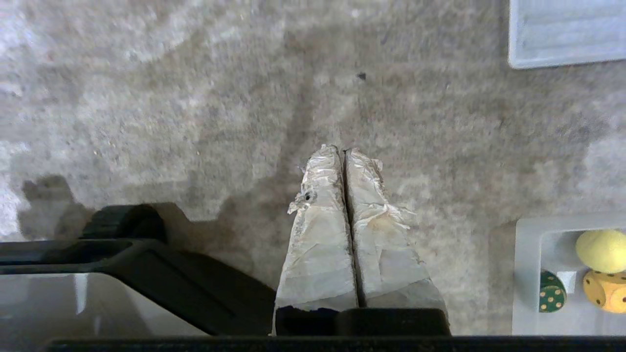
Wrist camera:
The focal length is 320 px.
<question>What is the depth value of the yellow die @ (606, 291)? Reply in plain English.</question>
<answer>That's 0.466 m.</answer>
<question>What's the camera depth reading for the dark green die @ (552, 291)? Reply in plain English.</question>
<answer>0.467 m, roughly.</answer>
<question>How much distance separates the camera from the tennis ball @ (603, 250)? Reply in plain English.</question>
<answer>Maybe 0.450 m.</answer>
<question>Which has the larger distance to the camera, the surface at (512, 126) or the surface at (176, 212)? Reply in plain English.</question>
<answer>The surface at (176, 212), I'd say.</answer>
<question>Estimate how far from the lens the surface at (499, 36) is. Reply in plain English.</question>
<answer>About 0.444 m.</answer>
<question>From this vantage point, how far off is the surface at (226, 31)? Reply in plain English.</question>
<answer>About 0.470 m.</answer>
<question>Tell me the distance from the camera to the surface at (337, 113). Reply in plain English.</question>
<answer>Close to 0.484 m.</answer>
<question>How far does the surface at (429, 21) lie from the point of view of this shot? Reply in plain English.</question>
<answer>Roughly 0.446 m from the viewpoint.</answer>
